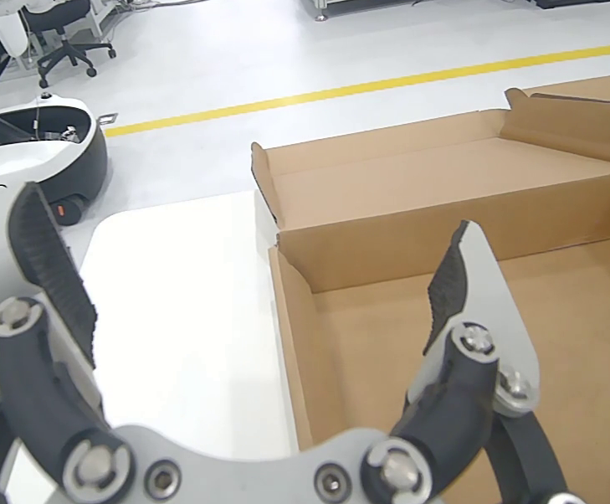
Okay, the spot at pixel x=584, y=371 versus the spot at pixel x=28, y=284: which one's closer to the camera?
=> The spot at pixel x=28, y=284
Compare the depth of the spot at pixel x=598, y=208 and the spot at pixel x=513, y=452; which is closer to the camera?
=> The spot at pixel x=513, y=452
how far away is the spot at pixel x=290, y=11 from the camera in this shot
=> 2824 millimeters
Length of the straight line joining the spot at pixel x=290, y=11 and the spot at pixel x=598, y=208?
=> 3045 millimeters
